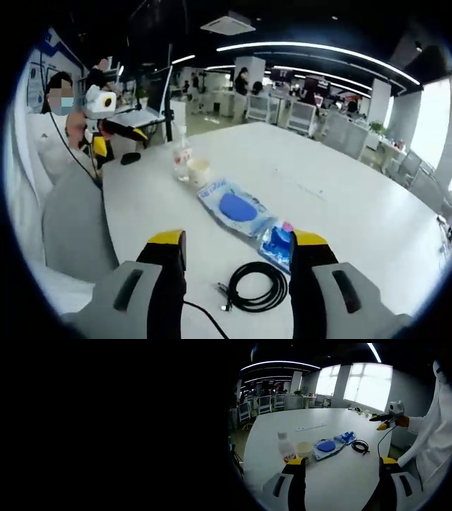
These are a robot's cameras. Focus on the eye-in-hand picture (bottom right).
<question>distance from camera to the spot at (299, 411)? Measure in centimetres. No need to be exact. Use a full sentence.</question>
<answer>The picture puts the spot at (299, 411) at a depth of 87 centimetres.</answer>
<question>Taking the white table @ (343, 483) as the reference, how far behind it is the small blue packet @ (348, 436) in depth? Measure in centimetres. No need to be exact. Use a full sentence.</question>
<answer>Behind the white table @ (343, 483), at a greater camera distance, sits the small blue packet @ (348, 436), by 30 centimetres.</answer>
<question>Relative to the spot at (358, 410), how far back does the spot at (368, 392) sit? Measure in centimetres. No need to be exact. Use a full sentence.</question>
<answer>Depth-wise, the spot at (368, 392) exceeds the spot at (358, 410) by 46 centimetres.</answer>
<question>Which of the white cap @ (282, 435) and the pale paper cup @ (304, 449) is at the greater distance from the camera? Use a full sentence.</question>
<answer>Ranking the white cap @ (282, 435) and the pale paper cup @ (304, 449) by depth, the farther comes out as the pale paper cup.</answer>
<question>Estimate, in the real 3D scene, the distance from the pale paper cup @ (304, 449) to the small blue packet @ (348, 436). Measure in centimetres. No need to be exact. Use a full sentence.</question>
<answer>As the crow flies, the pale paper cup @ (304, 449) to the small blue packet @ (348, 436) is 33 centimetres.</answer>
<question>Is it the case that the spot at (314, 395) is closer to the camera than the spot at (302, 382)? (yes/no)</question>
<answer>yes</answer>
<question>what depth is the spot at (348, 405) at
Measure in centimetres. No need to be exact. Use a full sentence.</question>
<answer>The distance from the camera to the spot at (348, 405) comes out to 294 centimetres.</answer>
